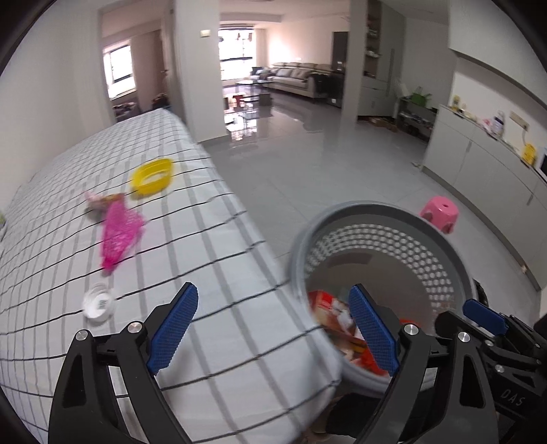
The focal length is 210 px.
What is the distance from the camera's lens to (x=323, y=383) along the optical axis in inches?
4.56

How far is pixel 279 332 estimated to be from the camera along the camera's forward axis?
141mm

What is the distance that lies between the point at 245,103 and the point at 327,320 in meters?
4.322

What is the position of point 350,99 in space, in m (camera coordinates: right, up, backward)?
(1.235, 2.063, -2.758)

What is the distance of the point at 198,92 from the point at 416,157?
8.761 ft

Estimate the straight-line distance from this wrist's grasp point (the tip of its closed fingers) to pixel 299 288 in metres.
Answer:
0.067

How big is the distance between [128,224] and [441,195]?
229.9 centimetres

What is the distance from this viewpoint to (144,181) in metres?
0.290

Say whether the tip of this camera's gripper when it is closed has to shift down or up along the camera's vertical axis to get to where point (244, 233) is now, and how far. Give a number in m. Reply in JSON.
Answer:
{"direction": "up", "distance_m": 0.029}

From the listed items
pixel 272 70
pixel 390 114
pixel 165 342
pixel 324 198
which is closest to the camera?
pixel 165 342

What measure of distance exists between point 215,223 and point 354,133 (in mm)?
2875

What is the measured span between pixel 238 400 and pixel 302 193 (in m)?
1.471

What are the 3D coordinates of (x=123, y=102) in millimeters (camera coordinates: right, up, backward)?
(-3858, 3222, -3590)

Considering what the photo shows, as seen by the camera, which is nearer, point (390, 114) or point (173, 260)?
point (173, 260)

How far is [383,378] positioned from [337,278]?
0.253 metres

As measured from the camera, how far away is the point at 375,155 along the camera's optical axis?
204.4cm

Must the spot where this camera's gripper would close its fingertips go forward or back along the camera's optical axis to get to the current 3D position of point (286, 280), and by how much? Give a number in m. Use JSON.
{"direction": "forward", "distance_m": 0.042}

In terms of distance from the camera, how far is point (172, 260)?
18.6cm

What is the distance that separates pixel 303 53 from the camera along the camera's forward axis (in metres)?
3.828

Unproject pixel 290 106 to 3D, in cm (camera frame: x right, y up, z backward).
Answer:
(32.0, 231.1, -350.2)

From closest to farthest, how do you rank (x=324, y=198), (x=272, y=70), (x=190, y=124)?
(x=324, y=198) → (x=190, y=124) → (x=272, y=70)

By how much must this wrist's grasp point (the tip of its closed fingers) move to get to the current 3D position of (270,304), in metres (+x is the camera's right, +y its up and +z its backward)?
(-0.003, -0.026, -0.027)

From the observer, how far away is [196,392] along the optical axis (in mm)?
105

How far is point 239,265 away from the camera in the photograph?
18.4 centimetres

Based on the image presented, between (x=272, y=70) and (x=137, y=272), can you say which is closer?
(x=137, y=272)

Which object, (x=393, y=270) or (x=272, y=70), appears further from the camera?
(x=272, y=70)

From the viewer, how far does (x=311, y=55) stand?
366.2cm
